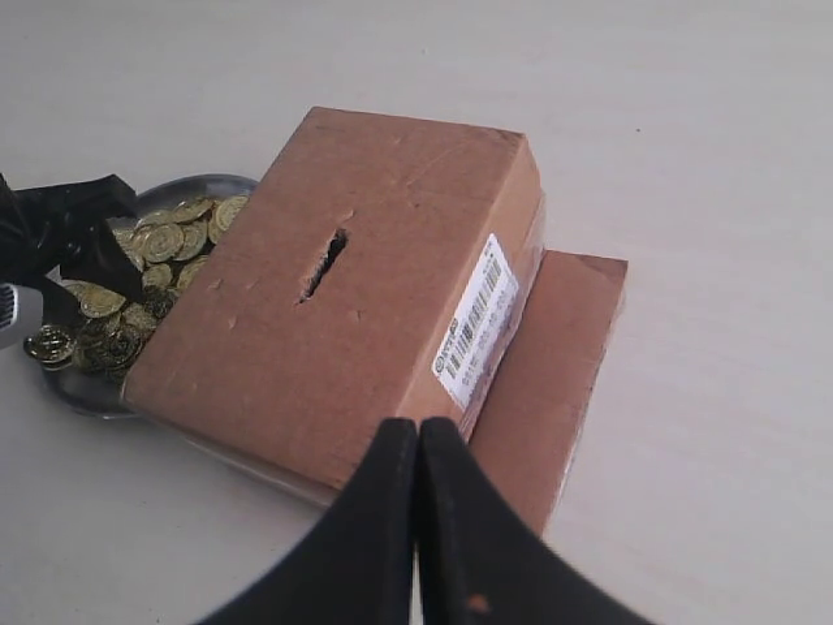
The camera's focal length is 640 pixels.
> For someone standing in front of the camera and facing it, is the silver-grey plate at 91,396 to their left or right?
Right
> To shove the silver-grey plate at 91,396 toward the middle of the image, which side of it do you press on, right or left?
Left
